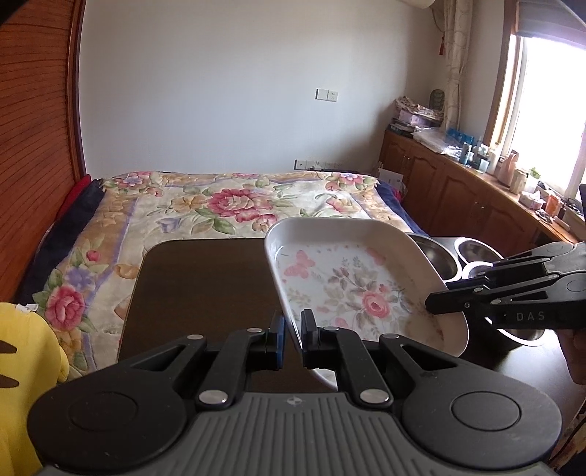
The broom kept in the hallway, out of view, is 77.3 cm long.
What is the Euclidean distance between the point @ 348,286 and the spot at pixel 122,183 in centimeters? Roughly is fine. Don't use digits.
one hundred twenty-three centimetres
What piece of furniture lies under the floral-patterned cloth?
A bed
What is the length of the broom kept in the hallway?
The broom is 77.3 cm long.
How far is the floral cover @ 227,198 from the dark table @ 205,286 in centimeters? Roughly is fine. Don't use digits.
eighty-six centimetres
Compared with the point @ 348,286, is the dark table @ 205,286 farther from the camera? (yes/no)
yes
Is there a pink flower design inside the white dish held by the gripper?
Yes, there is
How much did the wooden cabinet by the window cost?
I can't tell its price from the photo.
